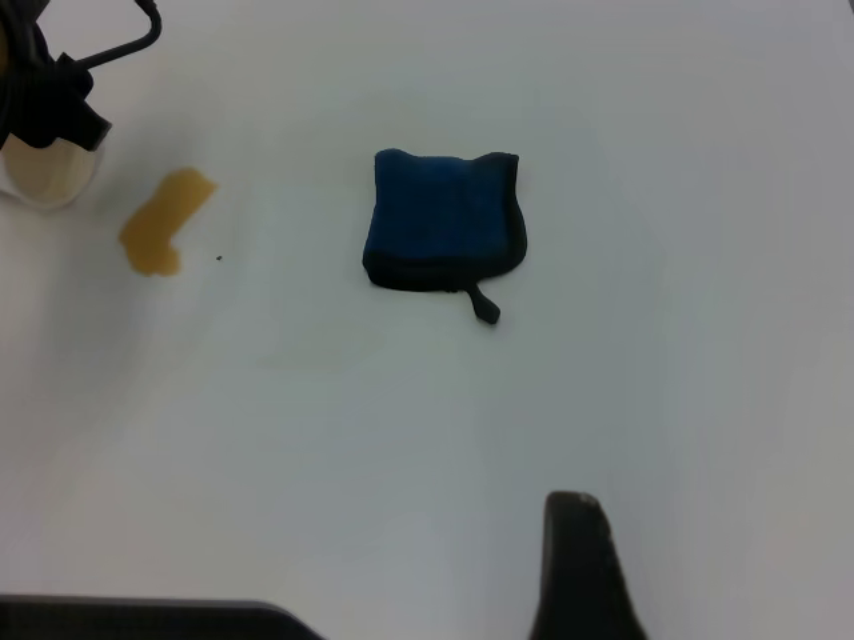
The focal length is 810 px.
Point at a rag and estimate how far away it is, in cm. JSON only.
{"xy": [445, 220], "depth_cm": 59.2}
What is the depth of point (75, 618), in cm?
46.0
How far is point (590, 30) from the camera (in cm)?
71.9
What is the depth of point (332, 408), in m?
0.523
